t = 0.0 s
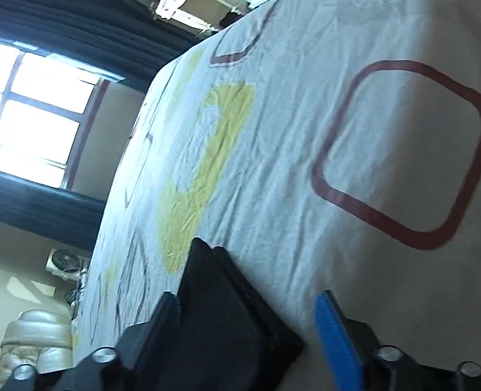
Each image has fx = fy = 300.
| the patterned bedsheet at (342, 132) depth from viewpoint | 8.0 inches |
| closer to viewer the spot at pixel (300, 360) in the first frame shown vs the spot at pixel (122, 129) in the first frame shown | the spot at pixel (300, 360) in the first frame shown |
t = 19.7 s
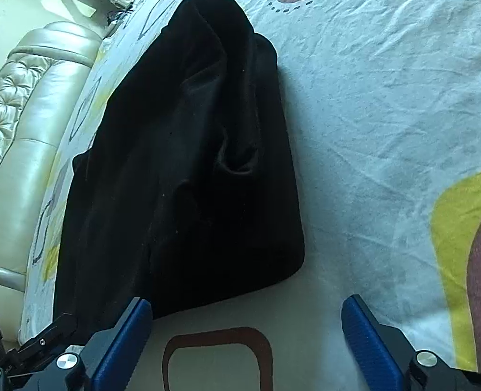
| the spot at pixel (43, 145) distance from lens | 45.6 inches |
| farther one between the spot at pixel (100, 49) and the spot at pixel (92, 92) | the spot at pixel (100, 49) |
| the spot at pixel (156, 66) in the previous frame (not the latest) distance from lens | 116.3 inches |
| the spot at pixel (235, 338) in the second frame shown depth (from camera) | 5.3 inches |
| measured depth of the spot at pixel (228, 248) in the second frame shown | 4.1 inches |
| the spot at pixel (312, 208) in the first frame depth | 7.9 inches |
